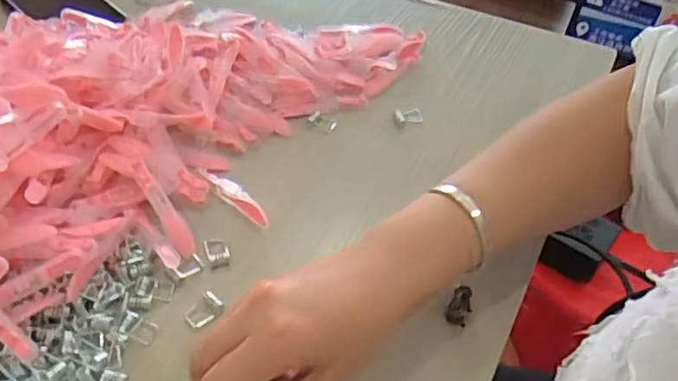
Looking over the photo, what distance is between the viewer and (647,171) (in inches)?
13.36

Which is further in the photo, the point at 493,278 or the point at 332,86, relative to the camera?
the point at 332,86

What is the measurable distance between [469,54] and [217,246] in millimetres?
306

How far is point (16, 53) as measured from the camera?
16.52 inches

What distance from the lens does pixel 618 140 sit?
1.188 feet

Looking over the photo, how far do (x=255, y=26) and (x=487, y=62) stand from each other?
8.65 inches

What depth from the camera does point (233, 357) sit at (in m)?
0.291

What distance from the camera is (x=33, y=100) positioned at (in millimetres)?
391

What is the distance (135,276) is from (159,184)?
6.6 centimetres

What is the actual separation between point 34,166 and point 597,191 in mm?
348

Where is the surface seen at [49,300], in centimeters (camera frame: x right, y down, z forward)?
(-16.8, 6.4, 35.4)

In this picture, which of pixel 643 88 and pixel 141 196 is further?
pixel 141 196

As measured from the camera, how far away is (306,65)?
1.737ft

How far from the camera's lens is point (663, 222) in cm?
35.7

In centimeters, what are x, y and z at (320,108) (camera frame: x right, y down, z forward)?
(-1.5, -6.8, 50.9)

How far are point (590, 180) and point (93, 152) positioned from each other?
0.335m

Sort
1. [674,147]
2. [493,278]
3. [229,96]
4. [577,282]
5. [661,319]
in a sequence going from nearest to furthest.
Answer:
1. [661,319]
2. [674,147]
3. [493,278]
4. [229,96]
5. [577,282]

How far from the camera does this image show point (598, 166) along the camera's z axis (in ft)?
1.188

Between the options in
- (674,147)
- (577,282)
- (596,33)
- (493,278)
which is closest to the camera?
(674,147)

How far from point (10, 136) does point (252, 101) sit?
0.640 ft

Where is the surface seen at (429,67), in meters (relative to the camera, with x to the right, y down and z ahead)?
(0.081, -0.110, 0.549)

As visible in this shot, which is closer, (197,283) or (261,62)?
(197,283)

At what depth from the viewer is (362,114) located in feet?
1.663
